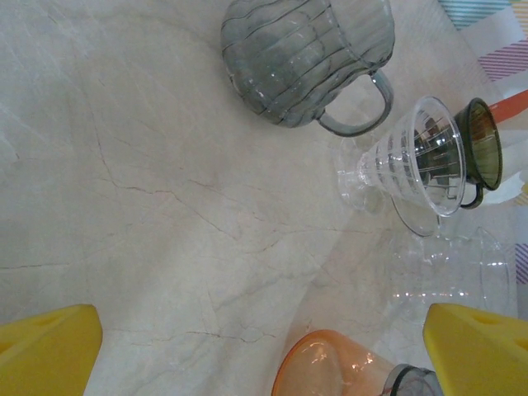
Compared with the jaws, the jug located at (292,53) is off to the right.
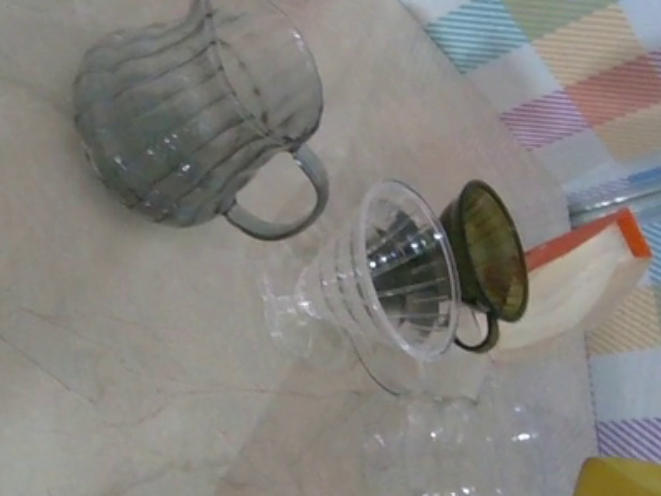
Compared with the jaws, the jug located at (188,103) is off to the left.
